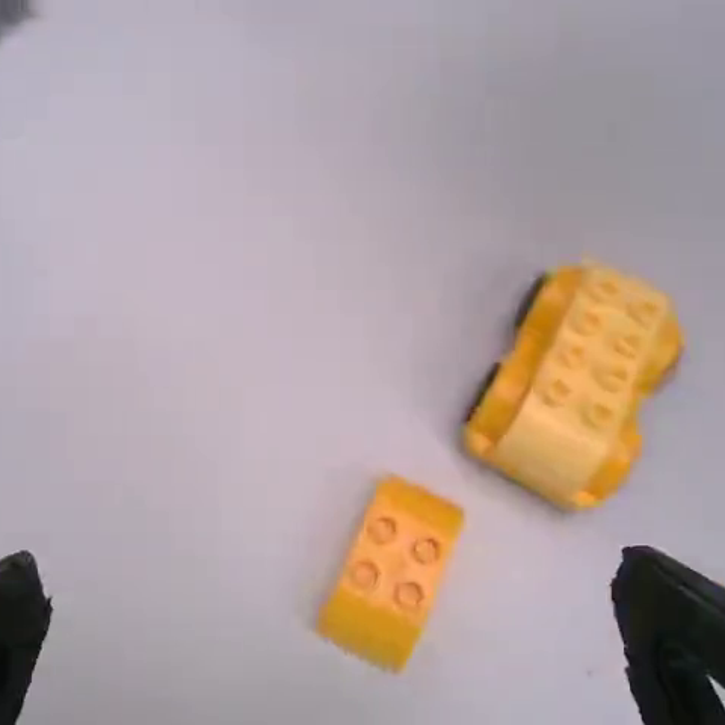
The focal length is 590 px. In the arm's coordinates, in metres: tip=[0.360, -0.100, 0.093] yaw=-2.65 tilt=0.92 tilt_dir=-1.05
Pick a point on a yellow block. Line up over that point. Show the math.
Yellow block: at (373, 615)
Going straight down, the gripper lands at: (347, 622)
Error right in the image ≈ 0.008 m
Error up in the image ≈ 0.002 m
Image right, in the arm's axes = (cos(yaw), sin(yaw)) = (cos(-2.65), sin(-2.65)) = (-0.882, -0.472)
Image up, in the arm's axes = (-sin(yaw), cos(yaw)) = (0.472, -0.882)
Move = error right × image right + error up × image up = 0.008 × (-0.882, -0.472) + 0.002 × (0.472, -0.882) = (-0.006, -0.006) m
Target = tip + move = (0.360, -0.100) + (-0.006, -0.006) = (0.354, -0.106) m
Distance to move = √((-0.006)² + (-0.006)²) = 0.008 m
Lined up to begin with (within 0.02 m)? 0.008 < 0.02, so yes
